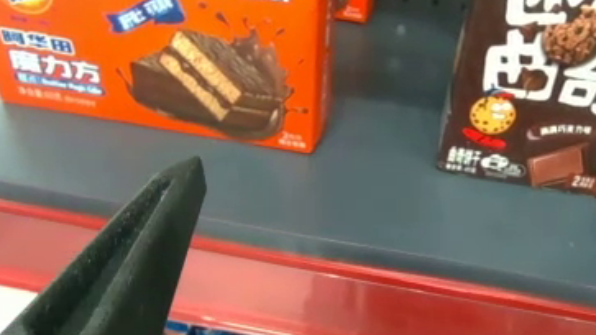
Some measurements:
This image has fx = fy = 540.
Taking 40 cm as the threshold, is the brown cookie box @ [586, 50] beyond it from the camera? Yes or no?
No.
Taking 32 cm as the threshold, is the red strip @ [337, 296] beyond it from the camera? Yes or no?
No.
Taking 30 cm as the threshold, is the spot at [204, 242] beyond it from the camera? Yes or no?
No.
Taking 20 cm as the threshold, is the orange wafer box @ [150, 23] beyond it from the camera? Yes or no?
Yes.
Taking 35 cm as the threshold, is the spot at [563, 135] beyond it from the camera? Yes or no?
No.
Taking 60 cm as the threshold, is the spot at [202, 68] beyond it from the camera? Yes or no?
No.
